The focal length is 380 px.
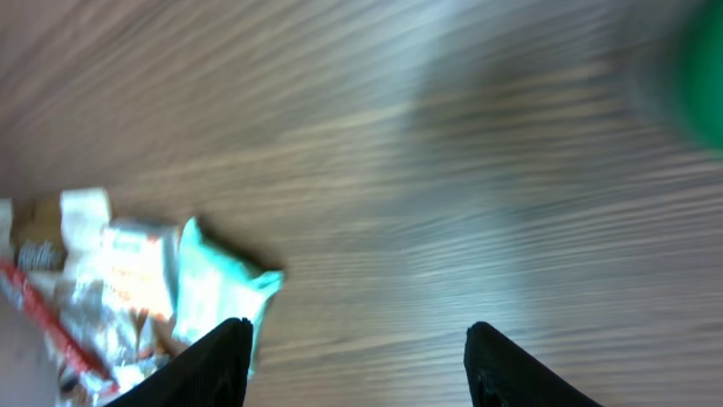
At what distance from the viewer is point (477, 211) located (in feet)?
0.73

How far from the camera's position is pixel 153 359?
348mm

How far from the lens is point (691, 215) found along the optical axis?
194 millimetres

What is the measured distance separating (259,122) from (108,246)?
15.8 centimetres

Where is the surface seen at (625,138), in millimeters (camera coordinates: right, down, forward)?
(131, -32, 187)

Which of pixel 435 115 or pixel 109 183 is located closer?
pixel 435 115

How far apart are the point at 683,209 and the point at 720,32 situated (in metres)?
0.08

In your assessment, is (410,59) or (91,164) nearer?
(410,59)

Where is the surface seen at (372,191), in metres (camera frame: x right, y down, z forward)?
(0.007, -0.008, 0.236)

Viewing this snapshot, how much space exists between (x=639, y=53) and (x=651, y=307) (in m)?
0.14

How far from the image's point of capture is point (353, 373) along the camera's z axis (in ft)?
1.02

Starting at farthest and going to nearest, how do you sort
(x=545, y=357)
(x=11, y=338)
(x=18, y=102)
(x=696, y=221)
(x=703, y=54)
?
1. (x=11, y=338)
2. (x=18, y=102)
3. (x=545, y=357)
4. (x=696, y=221)
5. (x=703, y=54)

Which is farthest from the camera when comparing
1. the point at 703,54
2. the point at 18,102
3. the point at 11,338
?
the point at 11,338

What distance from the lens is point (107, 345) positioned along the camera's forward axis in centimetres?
33.8

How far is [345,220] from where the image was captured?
25.0 cm

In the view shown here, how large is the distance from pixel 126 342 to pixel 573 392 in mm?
384

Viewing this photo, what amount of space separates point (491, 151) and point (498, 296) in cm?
9.8

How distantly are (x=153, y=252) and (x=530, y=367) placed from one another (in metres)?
0.28

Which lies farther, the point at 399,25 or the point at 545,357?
the point at 545,357

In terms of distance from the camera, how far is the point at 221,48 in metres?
0.22

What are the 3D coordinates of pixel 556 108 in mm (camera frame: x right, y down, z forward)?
(98, -48, 189)

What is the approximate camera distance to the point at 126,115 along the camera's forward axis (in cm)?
26.0

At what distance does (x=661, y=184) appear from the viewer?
0.627 ft
